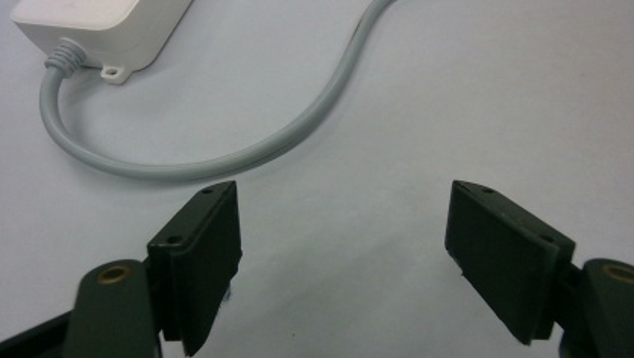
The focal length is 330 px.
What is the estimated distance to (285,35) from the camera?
0.614ft

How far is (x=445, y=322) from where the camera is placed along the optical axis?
0.111 metres

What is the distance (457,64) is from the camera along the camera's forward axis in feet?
0.546

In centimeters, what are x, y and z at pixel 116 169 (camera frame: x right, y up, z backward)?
(-8.8, 0.4, -14.3)

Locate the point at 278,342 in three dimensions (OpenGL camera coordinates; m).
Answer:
(-0.013, -0.057, -0.114)

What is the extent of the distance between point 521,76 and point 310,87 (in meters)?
0.104

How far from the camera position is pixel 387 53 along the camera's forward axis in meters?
0.173

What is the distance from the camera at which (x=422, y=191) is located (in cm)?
13.5

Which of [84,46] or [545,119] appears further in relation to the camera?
[84,46]

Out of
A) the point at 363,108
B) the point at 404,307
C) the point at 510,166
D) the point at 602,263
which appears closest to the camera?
the point at 602,263

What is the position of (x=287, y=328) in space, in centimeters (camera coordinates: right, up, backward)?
(-1.0, -5.3, -11.5)

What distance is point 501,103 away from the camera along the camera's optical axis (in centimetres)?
15.3

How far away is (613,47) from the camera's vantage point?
0.535 ft

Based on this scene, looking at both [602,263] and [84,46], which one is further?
[84,46]

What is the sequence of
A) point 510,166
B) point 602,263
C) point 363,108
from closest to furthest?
1. point 602,263
2. point 510,166
3. point 363,108

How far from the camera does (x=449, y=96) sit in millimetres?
157

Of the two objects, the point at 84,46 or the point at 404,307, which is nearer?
the point at 404,307

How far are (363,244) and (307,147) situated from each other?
5.1 centimetres

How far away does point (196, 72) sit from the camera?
180 millimetres

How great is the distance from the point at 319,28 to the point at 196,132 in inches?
3.63

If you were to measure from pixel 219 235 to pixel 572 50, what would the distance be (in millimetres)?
192

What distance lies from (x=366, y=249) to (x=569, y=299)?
70 mm

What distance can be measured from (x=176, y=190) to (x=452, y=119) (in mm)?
129
